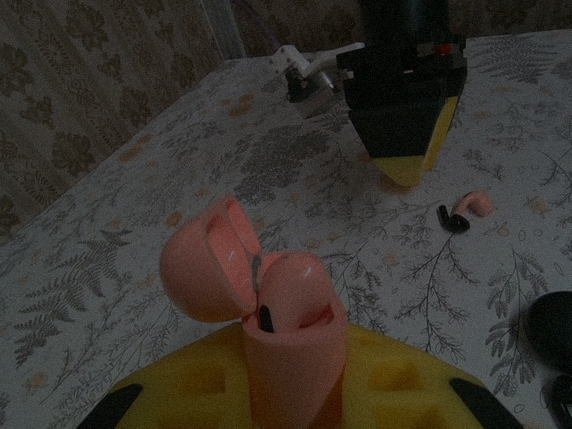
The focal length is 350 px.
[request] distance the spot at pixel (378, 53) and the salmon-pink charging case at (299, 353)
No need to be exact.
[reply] Approximately 199 mm.
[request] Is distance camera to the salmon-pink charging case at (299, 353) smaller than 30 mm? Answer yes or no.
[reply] No.
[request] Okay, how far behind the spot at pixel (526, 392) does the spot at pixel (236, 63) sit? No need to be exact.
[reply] Approximately 529 mm.
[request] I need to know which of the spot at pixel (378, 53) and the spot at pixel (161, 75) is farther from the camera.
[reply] The spot at pixel (161, 75).
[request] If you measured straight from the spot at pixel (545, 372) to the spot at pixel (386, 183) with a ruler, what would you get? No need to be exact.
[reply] Approximately 194 mm.
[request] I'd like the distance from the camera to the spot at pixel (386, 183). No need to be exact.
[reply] Approximately 339 mm.
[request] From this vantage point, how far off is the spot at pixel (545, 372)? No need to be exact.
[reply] Approximately 193 mm.
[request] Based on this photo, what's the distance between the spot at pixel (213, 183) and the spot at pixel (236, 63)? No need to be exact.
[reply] Approximately 410 mm.
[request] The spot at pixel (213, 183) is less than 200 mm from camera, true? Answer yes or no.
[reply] No.
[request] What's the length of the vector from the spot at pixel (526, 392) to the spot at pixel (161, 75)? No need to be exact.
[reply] Approximately 699 mm.
